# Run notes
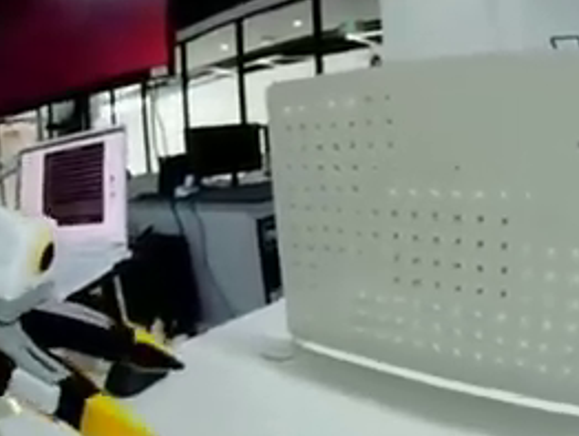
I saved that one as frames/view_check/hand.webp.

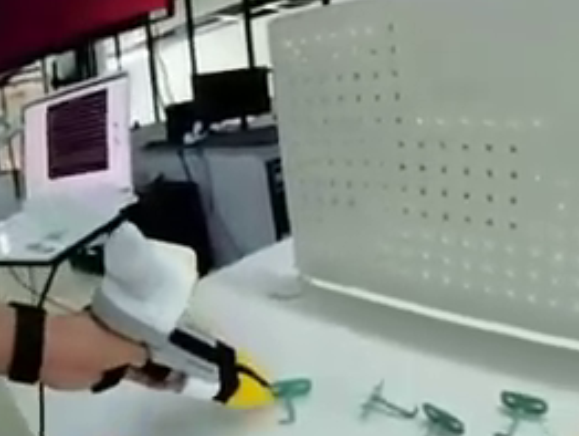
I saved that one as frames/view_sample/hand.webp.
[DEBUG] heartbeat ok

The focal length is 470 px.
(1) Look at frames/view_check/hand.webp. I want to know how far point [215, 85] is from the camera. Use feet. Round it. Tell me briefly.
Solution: Depth: 17ft.
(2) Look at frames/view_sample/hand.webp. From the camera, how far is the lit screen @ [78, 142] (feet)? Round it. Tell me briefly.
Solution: 3ft, roughly.
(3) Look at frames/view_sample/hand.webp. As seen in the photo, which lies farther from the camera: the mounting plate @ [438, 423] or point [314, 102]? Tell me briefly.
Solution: The more distant is point [314, 102].
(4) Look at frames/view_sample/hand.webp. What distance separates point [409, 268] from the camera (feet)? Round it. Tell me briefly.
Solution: Around 2ft.
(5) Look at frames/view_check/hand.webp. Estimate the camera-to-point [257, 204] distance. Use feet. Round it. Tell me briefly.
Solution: Its depth is about 8ft.
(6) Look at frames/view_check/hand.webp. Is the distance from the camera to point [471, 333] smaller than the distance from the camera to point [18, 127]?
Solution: yes
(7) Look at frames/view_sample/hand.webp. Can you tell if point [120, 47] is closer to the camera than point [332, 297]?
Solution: no
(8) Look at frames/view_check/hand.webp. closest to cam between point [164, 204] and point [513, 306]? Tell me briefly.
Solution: Point [513, 306].
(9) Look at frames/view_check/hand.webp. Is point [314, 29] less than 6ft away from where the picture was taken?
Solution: no
